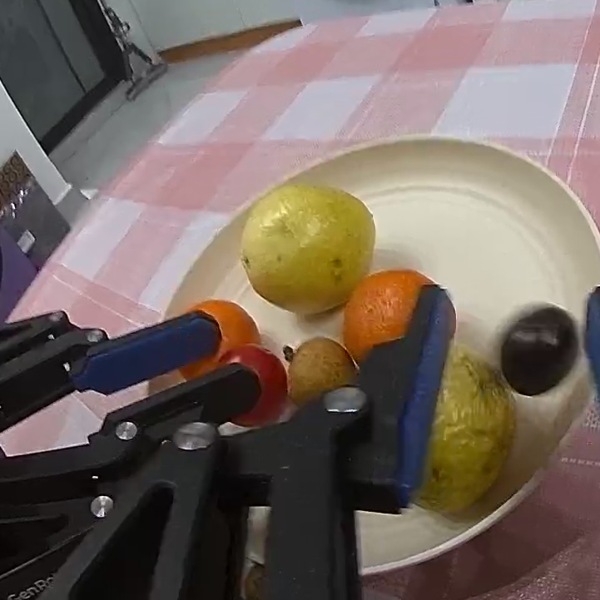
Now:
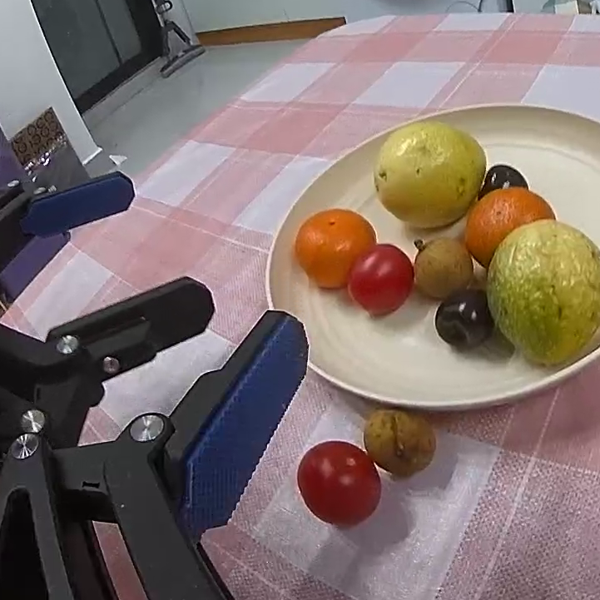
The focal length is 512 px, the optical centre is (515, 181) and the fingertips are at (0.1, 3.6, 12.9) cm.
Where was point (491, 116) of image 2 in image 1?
[393, 154]
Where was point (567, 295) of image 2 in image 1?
[442, 452]
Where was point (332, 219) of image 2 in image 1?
[209, 312]
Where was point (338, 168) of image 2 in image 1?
[229, 232]
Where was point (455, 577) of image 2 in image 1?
out of view
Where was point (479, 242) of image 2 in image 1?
[353, 346]
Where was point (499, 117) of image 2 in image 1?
[402, 155]
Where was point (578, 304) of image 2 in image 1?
[459, 460]
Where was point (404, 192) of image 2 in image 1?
[269, 282]
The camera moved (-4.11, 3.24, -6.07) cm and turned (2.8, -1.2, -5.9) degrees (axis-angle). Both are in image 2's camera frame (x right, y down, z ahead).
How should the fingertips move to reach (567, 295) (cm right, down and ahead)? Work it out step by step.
In image 1: (442, 452)
Lens distortion: too large to triangulate
Depth by eye ~ 17.4 cm
Right of the camera = (x - centre x) * depth / focal length = (567 - 515) * 17.4 / 512 = 1.8 cm
Down from the camera = (y - centre y) * depth / focal length = (295 - 181) * 17.4 / 512 = 3.9 cm
From the fingertips = (right, down, depth) - fingertips = (1.8, 3.9, 17.4) - (0.1, 3.6, 12.9) = (1.7, 0.3, 4.5) cm
If I closed now, would that point be between the fingertips? no
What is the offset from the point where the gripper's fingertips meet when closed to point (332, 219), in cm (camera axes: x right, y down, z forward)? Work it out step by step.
In image 1: (209, 312)
Lens distortion: too large to triangulate
Depth by eye ~ 23.6 cm
Right of the camera ~ -8.9 cm
Down from the camera ~ 1.8 cm
From the fingertips = (right, down, depth) - fingertips = (-8.9, 1.8, 23.6) - (0.1, 3.6, 12.9) = (-9.0, -1.8, 10.7) cm
If I closed now, would that point be between the fingertips? no
